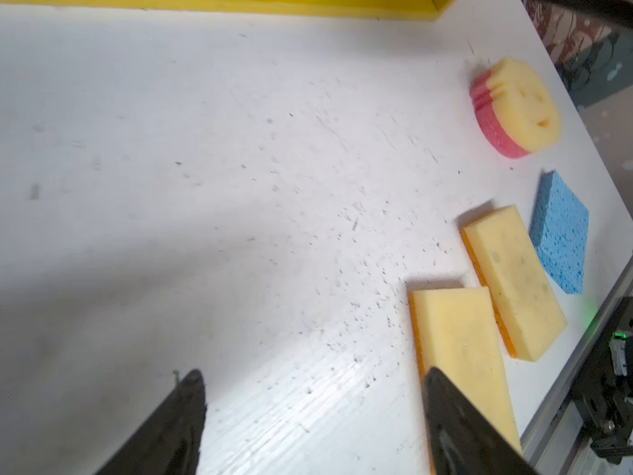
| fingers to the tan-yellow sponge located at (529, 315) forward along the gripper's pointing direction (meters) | 0.132 |
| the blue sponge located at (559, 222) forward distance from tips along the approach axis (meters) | 0.236 |
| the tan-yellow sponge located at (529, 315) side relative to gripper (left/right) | right |
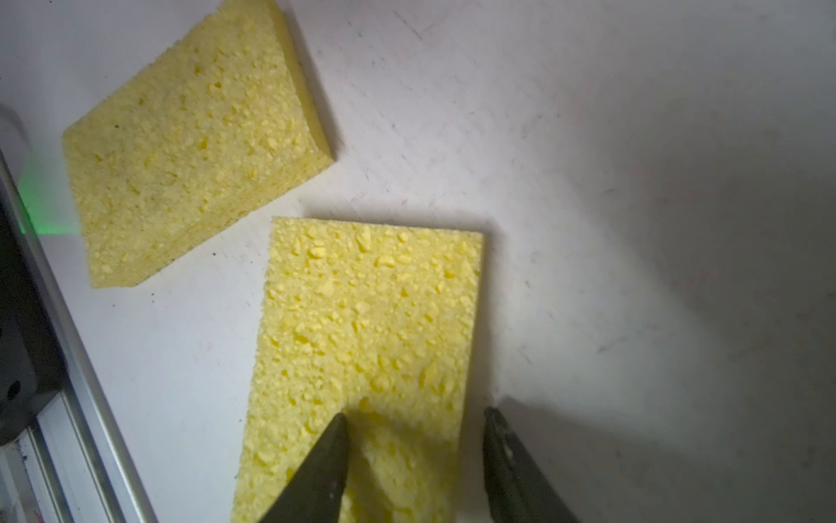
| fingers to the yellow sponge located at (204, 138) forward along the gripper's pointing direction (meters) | 0.062 |
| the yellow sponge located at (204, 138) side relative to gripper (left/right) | left |
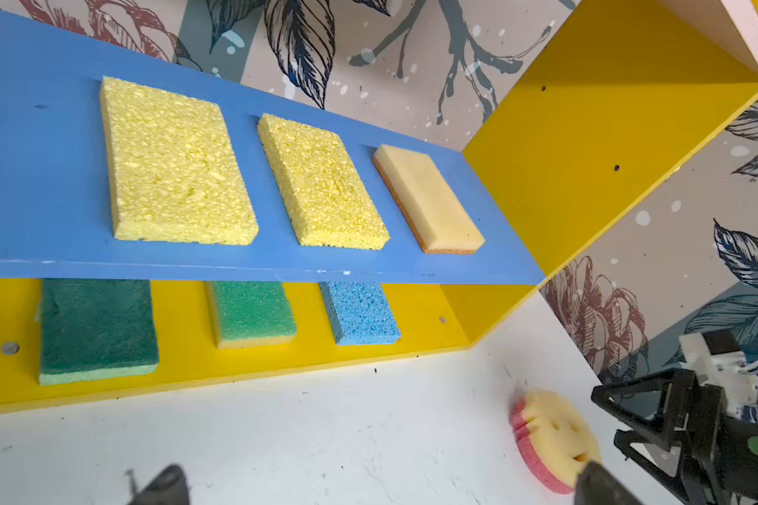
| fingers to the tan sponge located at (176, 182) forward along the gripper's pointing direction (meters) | 0.181 |
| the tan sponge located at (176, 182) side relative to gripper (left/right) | left |
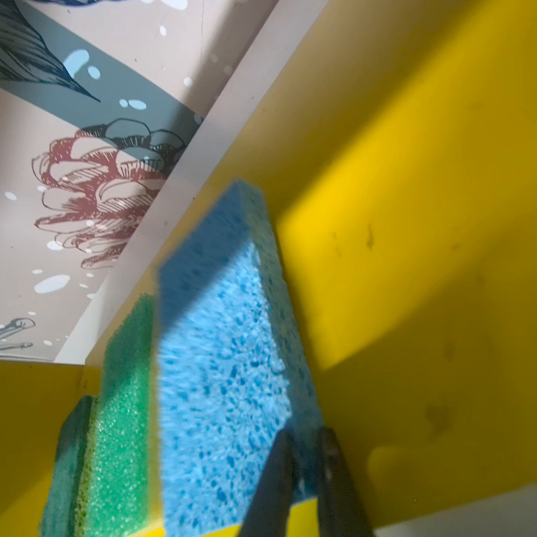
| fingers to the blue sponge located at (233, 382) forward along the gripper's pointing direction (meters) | 0.020 |
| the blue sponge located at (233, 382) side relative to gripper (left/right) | left |
